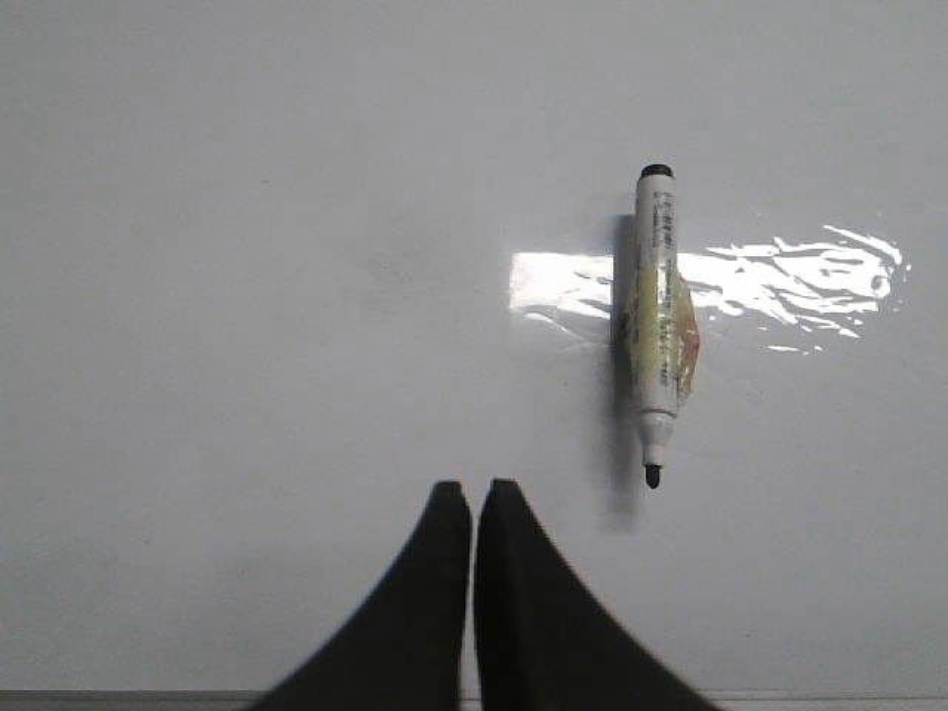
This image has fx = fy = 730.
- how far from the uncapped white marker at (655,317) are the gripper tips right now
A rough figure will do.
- 0.16 metres.
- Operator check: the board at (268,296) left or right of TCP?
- Left.
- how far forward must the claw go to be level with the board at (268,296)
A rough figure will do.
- 0.18 metres.
